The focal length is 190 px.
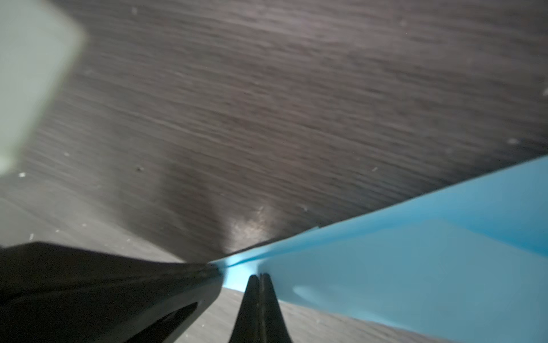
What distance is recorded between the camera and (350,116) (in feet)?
0.237

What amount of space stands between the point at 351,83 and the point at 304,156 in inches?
1.20

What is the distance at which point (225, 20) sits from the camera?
76mm

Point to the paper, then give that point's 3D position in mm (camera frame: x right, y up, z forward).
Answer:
(415, 267), at (63, -37, 79)

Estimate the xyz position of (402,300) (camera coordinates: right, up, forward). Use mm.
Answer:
(61, -53, 84)

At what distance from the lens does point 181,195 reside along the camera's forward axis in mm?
106

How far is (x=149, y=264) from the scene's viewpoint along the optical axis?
0.084m

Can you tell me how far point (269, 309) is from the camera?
0.226 ft

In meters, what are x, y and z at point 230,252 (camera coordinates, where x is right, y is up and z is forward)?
(-0.018, -0.041, 0.106)

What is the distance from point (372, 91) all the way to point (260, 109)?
42 mm

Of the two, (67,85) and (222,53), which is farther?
(67,85)

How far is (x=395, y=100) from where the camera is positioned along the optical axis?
0.220 feet

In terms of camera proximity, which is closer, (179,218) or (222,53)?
(222,53)

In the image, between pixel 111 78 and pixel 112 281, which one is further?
pixel 111 78

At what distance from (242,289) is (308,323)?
0.129ft

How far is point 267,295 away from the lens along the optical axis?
7.5cm

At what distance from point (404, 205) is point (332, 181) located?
2.8 centimetres

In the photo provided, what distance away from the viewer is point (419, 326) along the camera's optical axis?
8.5cm
